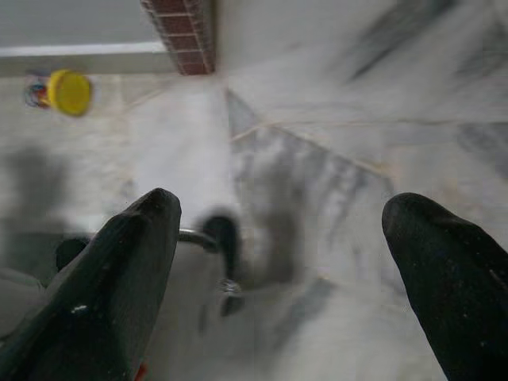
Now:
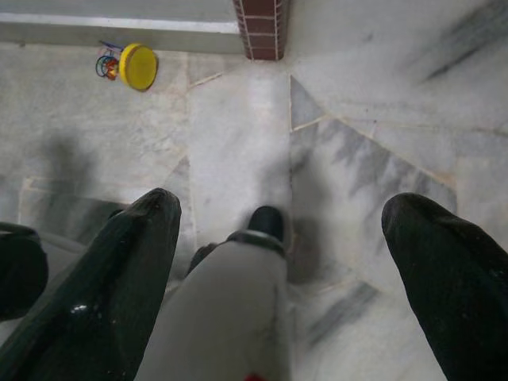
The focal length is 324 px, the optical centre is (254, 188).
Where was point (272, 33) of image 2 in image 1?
[197, 49]
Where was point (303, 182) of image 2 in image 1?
[249, 188]
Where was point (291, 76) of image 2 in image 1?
[225, 88]
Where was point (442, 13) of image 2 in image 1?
[357, 18]
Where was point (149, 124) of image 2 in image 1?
[89, 149]
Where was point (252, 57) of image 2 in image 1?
[185, 73]
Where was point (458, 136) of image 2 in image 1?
[387, 129]
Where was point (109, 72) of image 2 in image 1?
[41, 101]
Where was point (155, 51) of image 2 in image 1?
[87, 76]
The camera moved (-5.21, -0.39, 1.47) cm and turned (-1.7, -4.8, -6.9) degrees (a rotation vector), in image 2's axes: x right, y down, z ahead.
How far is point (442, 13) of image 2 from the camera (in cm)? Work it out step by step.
Same point in image 1: (357, 18)
Lens distortion: small
With the camera's turn undone = (357, 18) rotated by (1.7, 4.8, 6.9) degrees = (411, 16)
Disparity in x = 411 − 442 = -31 px
Pixels from centre = 411 − 254 = 157 px
Depth = (focal length × move right − pixels from centre × move ahead) ÷ disparity = (324 × (-5.21) − 157 × 1.47) ÷ (-31) = (-1688.04 − 230.79) ÷ (-31) = -1918.83 ÷ (-31) = 61.9 cm
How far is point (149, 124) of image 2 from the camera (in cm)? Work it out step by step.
Same point in image 1: (89, 149)
Lens distortion: small
With the camera's turn undone = (89, 149) rotated by (1.7, 4.8, 6.9) degrees = (127, 124)
Disparity in x = 127 − 149 = -22 px
Pixels from centre = 127 − 254 = -127 px
Depth = (focal length × move right − pixels from centre × move ahead) ÷ disparity = (324 × (-5.21) − (-127) × 1.47) ÷ (-22) = (-1688.04 − (-186.69)) ÷ (-22) = -1501.35 ÷ (-22) = 68.2 cm
